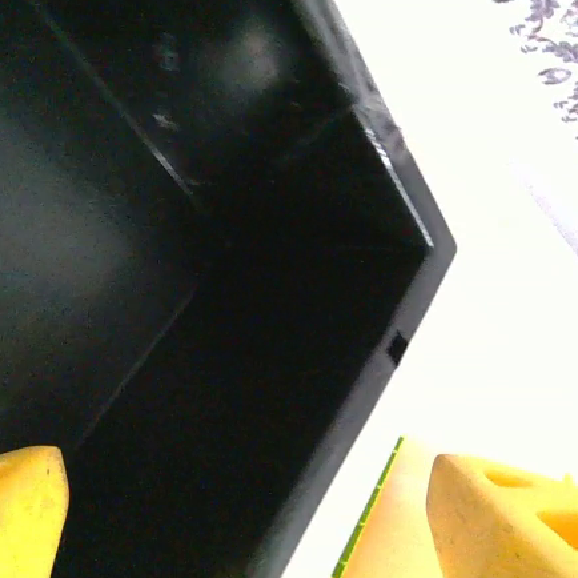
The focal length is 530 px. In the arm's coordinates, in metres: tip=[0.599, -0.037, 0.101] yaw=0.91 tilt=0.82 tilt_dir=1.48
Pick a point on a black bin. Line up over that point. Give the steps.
Black bin: at (28, 228)
Spot straight below the gripper: (67, 391)
Error right in the image ≈ -0.010 m
Error up in the image ≈ 0.047 m
Image right, in the arm's axes = (cos(yaw), sin(yaw)) = (cos(0.91), sin(0.91)) = (0.614, 0.790)
Image up, in the arm's axes = (-sin(yaw), cos(yaw)) = (-0.790, 0.614)
Move = error right × image right + error up × image up = -0.010 × (0.614, 0.790) + 0.047 × (-0.790, 0.614) = (-0.043, 0.021) m
New position = tip + move = (0.599, -0.037) + (-0.043, 0.021) = (0.556, -0.016) m
Distance to move = √((-0.043)² + 0.021²) = 0.048 m
Already lined up (within 0.02 m)? 0.048 ≥ 0.02, so no
